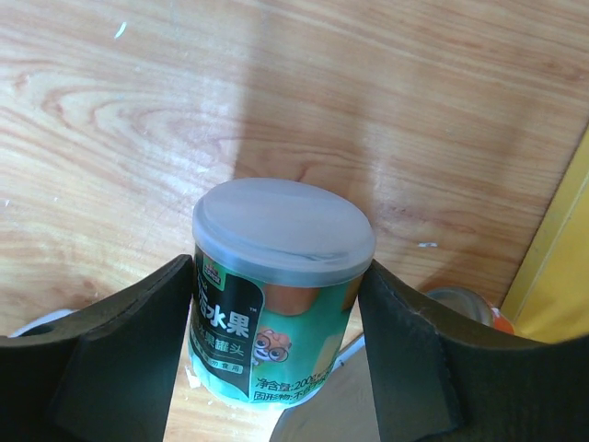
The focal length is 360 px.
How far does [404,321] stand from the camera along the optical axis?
0.089m

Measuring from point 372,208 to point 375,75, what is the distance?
2.33 inches

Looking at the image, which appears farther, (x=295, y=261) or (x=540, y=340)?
(x=540, y=340)

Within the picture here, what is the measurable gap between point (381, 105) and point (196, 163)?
86 millimetres

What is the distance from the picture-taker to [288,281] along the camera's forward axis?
104 mm

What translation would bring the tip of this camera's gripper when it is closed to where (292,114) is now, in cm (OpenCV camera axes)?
(0.7, -6.4, 0.5)

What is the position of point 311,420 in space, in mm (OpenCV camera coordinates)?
(10, 107, 189)

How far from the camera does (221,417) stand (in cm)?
23.3

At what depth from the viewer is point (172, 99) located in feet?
0.502

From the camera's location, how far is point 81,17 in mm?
141

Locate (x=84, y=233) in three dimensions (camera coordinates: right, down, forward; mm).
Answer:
(-106, 8, 181)

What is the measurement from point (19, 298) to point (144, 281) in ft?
0.450

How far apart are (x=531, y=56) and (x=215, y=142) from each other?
0.441 ft

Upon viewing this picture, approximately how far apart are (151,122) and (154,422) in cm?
11.7

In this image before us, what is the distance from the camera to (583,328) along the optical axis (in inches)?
6.98

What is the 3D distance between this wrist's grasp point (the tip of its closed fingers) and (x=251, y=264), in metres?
0.046

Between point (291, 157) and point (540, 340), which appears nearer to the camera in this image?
point (291, 157)

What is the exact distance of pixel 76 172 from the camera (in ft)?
0.550

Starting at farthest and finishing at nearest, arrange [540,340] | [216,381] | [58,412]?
[540,340]
[216,381]
[58,412]

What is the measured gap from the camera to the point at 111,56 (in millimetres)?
147

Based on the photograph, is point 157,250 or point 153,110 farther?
point 157,250

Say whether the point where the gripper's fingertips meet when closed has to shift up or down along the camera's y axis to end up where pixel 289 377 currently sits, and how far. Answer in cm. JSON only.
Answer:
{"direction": "down", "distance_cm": 3.5}

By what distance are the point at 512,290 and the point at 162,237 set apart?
0.179 meters

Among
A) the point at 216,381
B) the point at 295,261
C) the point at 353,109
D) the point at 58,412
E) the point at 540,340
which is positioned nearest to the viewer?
the point at 58,412

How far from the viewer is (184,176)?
16.7 centimetres

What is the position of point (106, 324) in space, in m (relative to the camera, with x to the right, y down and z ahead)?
(-0.042, 0.024, 0.081)

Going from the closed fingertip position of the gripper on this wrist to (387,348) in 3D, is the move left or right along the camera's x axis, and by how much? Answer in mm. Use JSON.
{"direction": "right", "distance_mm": 35}
